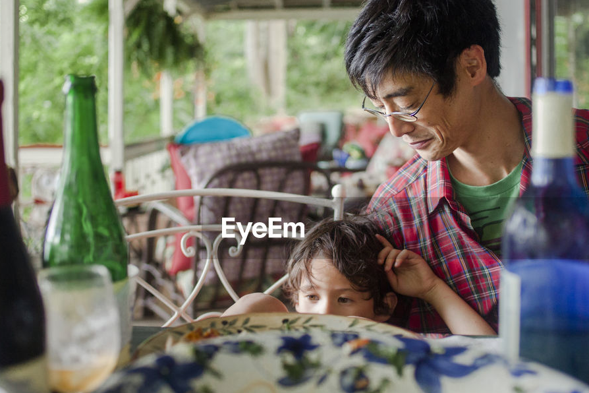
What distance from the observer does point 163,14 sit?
18.6 feet

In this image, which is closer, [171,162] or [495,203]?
[495,203]

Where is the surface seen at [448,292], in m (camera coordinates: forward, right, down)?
(1.22, 0.29, 0.18)

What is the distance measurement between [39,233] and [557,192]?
3709 millimetres

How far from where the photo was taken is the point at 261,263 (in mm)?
2709

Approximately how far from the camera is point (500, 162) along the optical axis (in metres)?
1.39

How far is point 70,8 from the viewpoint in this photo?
6.06 meters

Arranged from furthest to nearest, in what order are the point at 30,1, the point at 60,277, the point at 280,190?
the point at 30,1
the point at 280,190
the point at 60,277

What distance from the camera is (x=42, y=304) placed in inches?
21.0

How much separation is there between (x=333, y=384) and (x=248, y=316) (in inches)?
9.4

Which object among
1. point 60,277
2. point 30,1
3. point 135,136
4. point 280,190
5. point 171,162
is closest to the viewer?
point 60,277

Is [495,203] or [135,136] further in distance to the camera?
[135,136]

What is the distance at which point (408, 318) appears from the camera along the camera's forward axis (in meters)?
1.30

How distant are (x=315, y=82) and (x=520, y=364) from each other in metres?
13.3

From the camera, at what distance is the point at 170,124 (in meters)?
7.28

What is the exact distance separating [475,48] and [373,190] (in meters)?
2.36

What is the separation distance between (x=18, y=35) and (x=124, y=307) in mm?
2182

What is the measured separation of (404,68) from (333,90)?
12371mm

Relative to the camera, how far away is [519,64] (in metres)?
3.39

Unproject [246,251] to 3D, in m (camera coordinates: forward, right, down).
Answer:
(2.67, -0.19, 0.22)

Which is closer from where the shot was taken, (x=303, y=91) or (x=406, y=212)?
(x=406, y=212)

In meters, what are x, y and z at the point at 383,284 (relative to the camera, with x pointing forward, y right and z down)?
(1.31, 0.17, 0.17)

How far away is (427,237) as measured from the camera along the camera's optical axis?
132 cm
